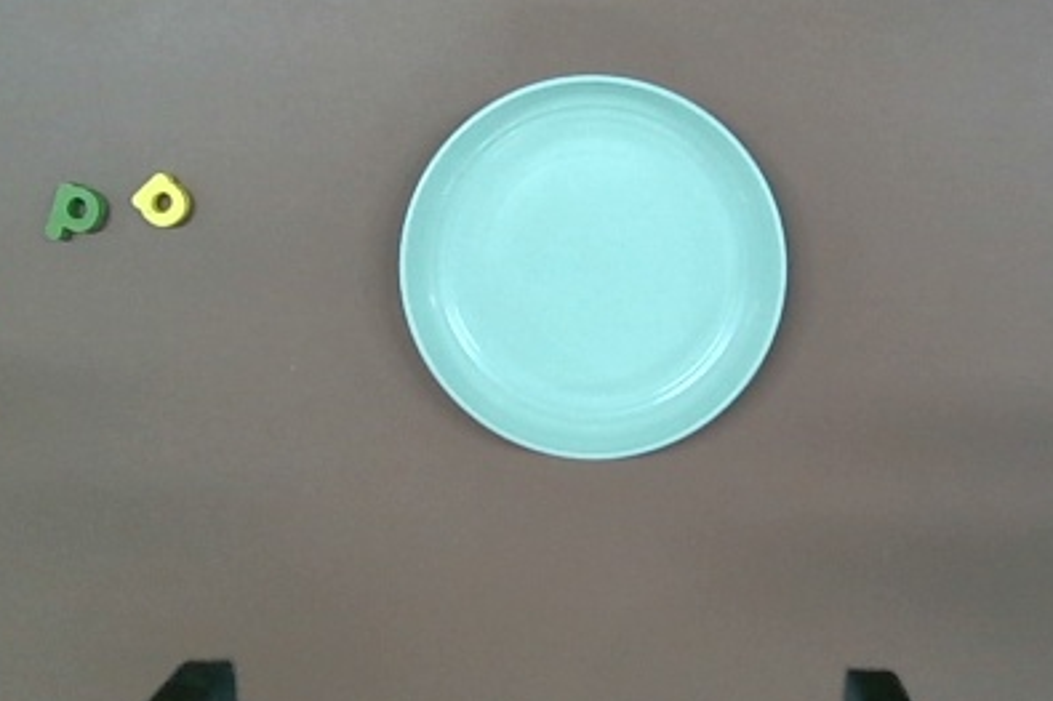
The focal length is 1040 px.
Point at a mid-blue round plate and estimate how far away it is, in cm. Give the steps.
Position in the image: (595, 257)
Opposite edges: (401, 266), (785, 266)
Size in the image = 785 - 401 = 384 px
True size ~ 19.7 cm
Depth = focal length * true size / size in the image = 1040 * 19.7 / 384 = 53.4 cm
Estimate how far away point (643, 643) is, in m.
0.59
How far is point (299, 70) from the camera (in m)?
0.54
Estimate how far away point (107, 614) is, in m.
0.59
